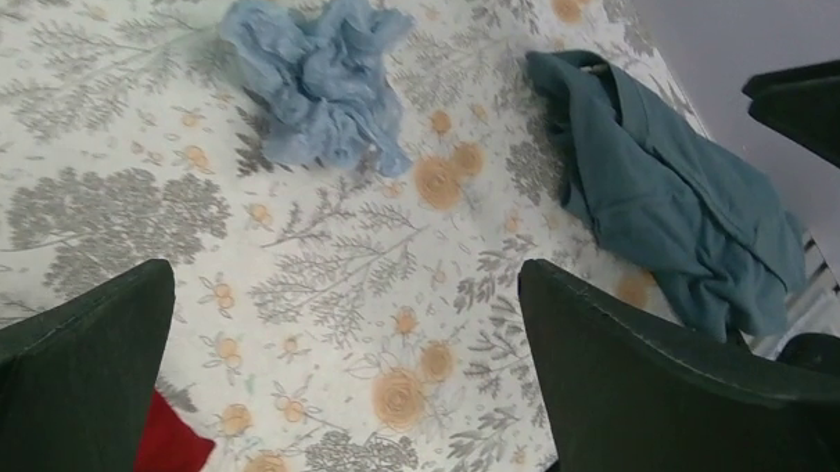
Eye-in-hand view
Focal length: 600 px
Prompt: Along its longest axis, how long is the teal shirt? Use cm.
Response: around 34.9 cm

